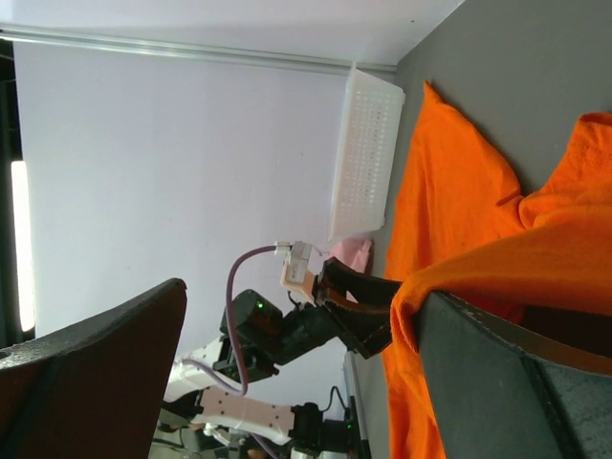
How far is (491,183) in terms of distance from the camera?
30.8 cm

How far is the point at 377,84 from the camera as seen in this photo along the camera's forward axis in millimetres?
682

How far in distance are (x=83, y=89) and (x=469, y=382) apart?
3.578ft

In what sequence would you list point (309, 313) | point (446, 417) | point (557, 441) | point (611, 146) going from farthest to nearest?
point (309, 313) → point (611, 146) → point (446, 417) → point (557, 441)

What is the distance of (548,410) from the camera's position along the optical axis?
2.59 inches

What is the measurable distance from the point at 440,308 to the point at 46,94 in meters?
1.13

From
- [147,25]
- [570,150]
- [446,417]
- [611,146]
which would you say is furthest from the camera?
[147,25]

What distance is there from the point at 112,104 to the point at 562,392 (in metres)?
1.07

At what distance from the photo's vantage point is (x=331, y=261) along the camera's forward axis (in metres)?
0.51

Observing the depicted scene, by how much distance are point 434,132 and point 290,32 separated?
0.37 metres

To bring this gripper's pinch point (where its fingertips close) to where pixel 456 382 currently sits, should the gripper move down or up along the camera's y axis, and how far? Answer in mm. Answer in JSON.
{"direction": "down", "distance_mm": 22}

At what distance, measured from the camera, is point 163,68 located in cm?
90.5

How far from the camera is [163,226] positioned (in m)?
1.02

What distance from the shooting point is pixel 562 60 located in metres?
0.24

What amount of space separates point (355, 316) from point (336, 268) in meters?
0.09

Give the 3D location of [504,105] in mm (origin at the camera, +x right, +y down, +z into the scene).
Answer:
(170, -109, 318)

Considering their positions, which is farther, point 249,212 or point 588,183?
point 249,212

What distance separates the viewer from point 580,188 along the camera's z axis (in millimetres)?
201

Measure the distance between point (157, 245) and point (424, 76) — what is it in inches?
31.29

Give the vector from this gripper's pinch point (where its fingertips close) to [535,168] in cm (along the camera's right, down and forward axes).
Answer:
(16.6, -6.5, 11.4)

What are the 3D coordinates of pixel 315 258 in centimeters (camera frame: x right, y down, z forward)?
(2.5, 7.1, 102.4)

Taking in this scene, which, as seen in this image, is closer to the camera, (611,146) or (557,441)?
(557,441)

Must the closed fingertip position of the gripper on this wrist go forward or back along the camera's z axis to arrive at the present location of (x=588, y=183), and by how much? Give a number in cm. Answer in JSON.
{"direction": "forward", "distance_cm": 4.8}

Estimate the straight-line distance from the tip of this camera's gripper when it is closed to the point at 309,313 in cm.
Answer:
33.6

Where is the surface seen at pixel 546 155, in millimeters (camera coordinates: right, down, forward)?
(163, -52, 251)

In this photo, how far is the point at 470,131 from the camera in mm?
362

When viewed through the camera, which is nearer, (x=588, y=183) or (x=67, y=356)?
(x=67, y=356)
